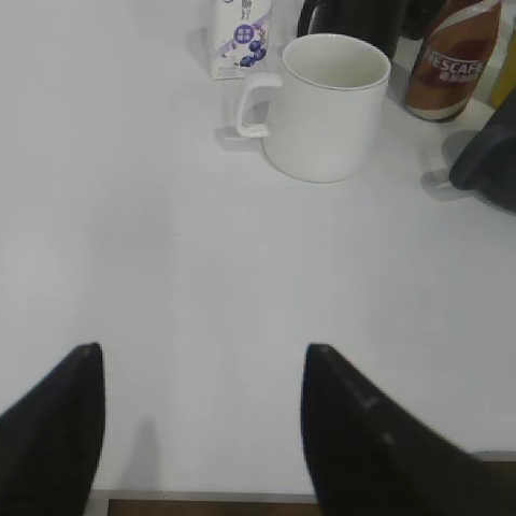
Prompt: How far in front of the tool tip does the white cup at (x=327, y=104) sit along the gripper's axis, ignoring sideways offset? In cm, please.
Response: Roughly 29.6 cm

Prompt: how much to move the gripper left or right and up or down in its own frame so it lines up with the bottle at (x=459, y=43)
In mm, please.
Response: 219 mm right, then 66 mm up

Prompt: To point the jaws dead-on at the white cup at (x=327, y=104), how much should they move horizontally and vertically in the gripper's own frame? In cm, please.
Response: 9.6 cm right, then 2.6 cm up

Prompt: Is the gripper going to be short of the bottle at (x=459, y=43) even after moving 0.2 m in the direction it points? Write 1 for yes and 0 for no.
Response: 1

